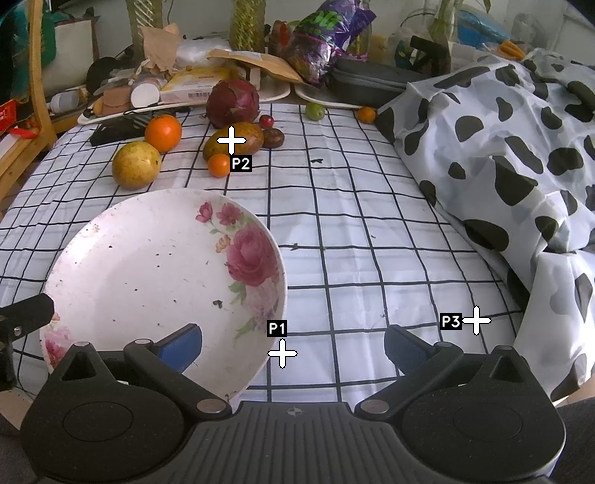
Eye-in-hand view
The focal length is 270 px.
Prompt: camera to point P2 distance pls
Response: It's roughly 0.292 meters from the lens.

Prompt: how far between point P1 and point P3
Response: It comes to 0.173 meters.

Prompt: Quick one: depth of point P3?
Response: Approximately 0.208 meters.

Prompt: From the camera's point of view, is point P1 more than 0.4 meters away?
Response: No.

